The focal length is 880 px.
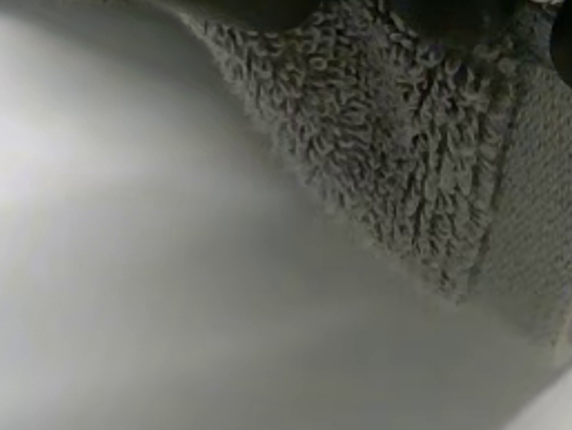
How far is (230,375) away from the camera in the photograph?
0.576ft

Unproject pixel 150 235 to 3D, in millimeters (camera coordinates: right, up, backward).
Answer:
(-28, -4, -184)

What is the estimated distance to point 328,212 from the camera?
7.82 inches

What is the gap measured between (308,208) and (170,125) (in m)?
0.036

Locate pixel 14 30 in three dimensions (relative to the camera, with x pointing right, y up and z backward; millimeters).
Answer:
(-61, 41, -196)

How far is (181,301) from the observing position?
0.179 m

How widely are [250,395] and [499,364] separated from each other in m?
0.059

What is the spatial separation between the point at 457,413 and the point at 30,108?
0.111m

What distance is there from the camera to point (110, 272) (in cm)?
17.7

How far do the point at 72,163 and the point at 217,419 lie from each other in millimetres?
60

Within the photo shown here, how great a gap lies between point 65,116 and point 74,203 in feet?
0.068

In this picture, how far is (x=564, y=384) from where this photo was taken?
0.202 metres

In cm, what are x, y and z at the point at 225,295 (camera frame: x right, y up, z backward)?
(-1.2, -1.6, -18.3)

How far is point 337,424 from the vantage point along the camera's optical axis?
0.178 metres

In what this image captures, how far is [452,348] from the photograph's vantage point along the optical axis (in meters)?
0.196

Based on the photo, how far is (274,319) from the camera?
0.184 meters

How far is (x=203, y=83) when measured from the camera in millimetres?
204
